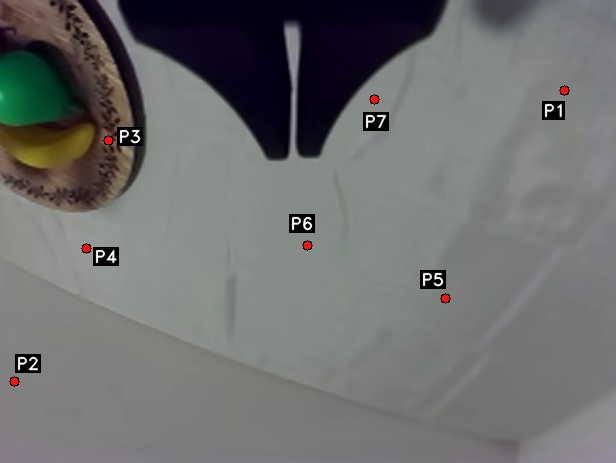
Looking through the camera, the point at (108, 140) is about 39.2 centimetres away.
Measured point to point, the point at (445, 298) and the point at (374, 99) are 22.6 centimetres apart.
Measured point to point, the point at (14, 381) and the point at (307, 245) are 48.3 centimetres apart.
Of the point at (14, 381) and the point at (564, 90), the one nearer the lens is the point at (564, 90).
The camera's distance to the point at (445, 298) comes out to 45.2 centimetres.
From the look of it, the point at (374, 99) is 31.7 centimetres from the camera.
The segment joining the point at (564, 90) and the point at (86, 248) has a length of 54.9 centimetres.
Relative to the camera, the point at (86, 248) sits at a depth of 56.1 centimetres.
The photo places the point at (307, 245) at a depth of 44.4 centimetres.
